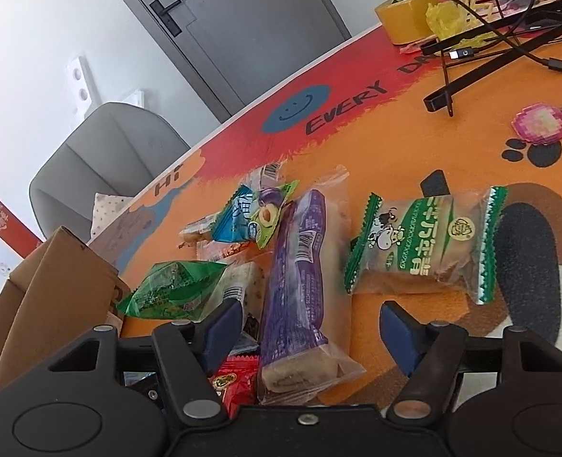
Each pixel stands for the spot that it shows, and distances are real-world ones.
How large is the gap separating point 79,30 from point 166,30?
48.5cm

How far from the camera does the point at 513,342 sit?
73 mm

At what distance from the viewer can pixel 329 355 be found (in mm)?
142

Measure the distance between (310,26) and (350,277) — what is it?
1892 millimetres

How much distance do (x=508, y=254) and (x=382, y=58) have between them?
0.31 m

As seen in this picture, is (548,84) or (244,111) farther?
(244,111)

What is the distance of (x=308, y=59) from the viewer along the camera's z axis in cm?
181.1

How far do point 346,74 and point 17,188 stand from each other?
2215mm

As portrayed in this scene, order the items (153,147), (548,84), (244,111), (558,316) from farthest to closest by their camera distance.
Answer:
(153,147) > (244,111) > (548,84) > (558,316)

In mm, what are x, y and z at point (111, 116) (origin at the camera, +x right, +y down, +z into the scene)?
(-492, -315, 911)

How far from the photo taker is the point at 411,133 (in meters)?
0.25

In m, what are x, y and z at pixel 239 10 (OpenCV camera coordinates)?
(-0.234, -1.114, 1.593)

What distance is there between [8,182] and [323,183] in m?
2.33

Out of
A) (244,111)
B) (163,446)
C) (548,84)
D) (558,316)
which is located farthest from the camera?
(244,111)

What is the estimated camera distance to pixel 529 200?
0.512 feet

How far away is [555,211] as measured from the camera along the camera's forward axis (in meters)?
0.14

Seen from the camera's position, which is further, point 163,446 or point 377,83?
point 377,83

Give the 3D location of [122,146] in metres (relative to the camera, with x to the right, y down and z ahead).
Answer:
(-0.453, -0.230, 0.930)

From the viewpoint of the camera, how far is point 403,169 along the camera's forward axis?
23.1 centimetres

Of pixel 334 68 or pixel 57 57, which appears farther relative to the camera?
pixel 57 57

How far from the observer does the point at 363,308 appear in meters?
0.18

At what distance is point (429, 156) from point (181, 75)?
179.3cm

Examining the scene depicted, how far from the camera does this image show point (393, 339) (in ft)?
0.34
